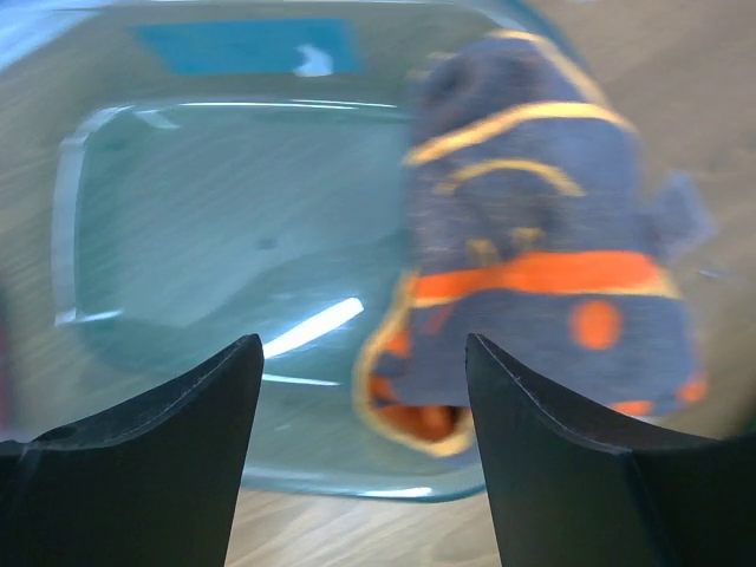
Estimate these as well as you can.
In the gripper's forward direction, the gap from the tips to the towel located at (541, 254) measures 2 inches.
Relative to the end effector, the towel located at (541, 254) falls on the right.
